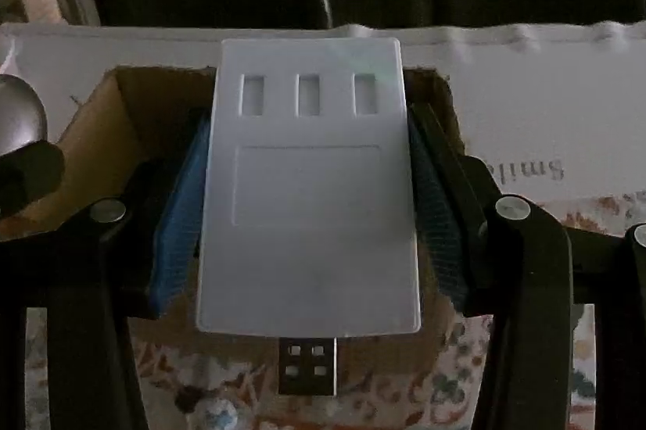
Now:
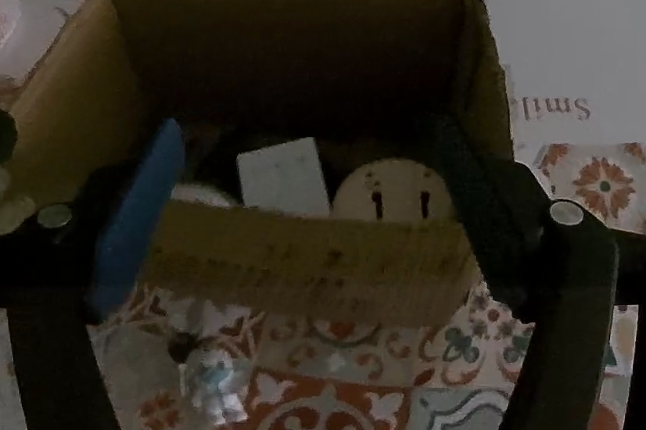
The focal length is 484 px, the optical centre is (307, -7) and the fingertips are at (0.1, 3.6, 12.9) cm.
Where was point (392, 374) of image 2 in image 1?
[384, 416]
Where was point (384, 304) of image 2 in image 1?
[373, 352]
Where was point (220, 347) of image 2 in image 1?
[224, 398]
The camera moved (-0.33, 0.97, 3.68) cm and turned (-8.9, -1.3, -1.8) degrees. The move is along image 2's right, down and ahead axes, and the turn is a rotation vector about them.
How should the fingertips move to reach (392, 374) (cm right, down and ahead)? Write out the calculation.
Match in image 1: (384, 416)
Lens distortion: too large to triangulate
Depth by eye ≈ 20.9 cm
Right of the camera ≈ 4.8 cm
Down from the camera ≈ 21.7 cm
Offset = (right, down, depth) − fingertips = (4.8, 21.7, 20.9) − (0.1, 3.6, 12.9) = (4.7, 18.1, 8.0) cm
Is that point where the fingertips would close? no
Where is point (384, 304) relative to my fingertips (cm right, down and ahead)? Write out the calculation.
Match in image 1: (373, 352)
Lens distortion: too large to triangulate
Depth by eye ≈ 20.2 cm
Right of the camera ≈ 3.8 cm
Down from the camera ≈ 15.5 cm
Offset = (right, down, depth) − fingertips = (3.8, 15.5, 20.2) − (0.1, 3.6, 12.9) = (3.7, 11.9, 7.3) cm
Is that point where the fingertips would close? no
